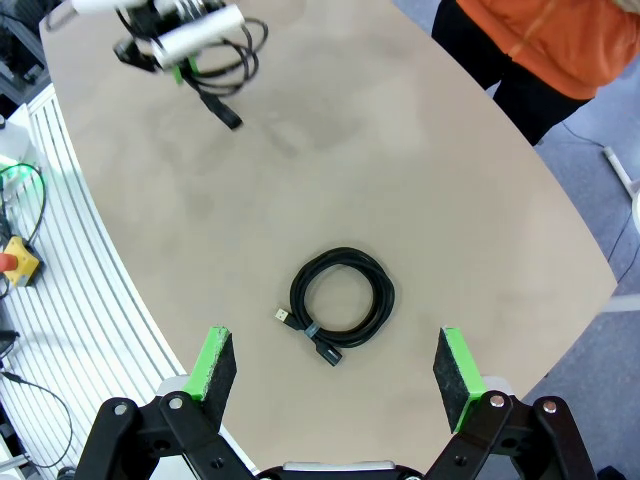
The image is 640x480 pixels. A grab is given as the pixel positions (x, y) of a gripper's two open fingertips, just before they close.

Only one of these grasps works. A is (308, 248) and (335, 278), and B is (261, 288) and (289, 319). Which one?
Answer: A

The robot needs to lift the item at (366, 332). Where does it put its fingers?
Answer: [[295, 264], [320, 285]]

